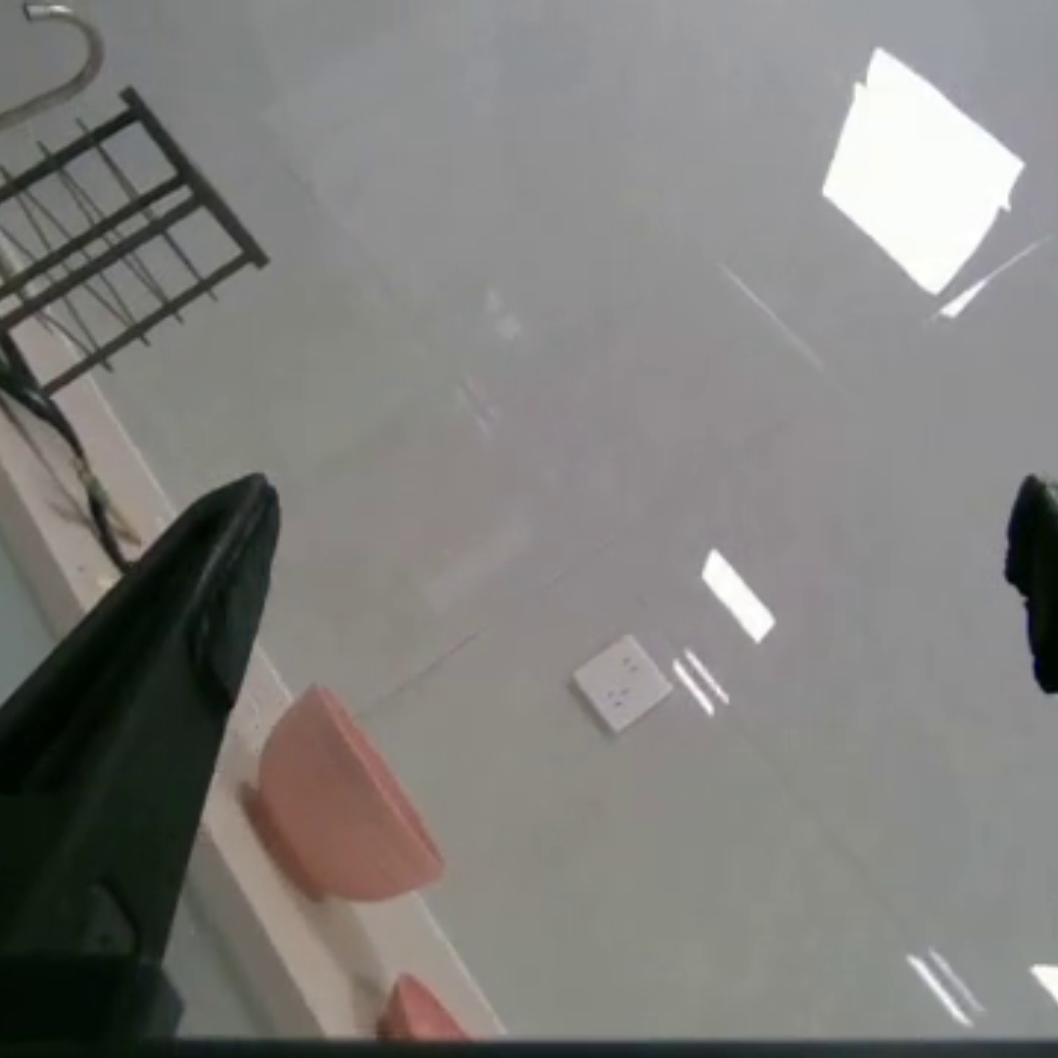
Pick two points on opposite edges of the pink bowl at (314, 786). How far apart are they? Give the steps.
Real size ≈ 12.6 cm
Edge pixels: (274, 726), (388, 898)
Size in pixels = √((388 - 274)² + (898 - 726)²) = 206 px
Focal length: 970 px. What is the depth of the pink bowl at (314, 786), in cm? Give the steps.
Distance from the camera = focal length · real size / size in pixels = 970 · 12.6 / 206 = 59.3 cm
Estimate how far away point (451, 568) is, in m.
1.166
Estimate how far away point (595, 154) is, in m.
1.421
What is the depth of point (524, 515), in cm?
119.4
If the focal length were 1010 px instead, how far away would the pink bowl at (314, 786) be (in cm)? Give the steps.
Distance from the camera = focal length · real size / size in pixels = 1010 · 12.6 / 206 = 61.8 cm
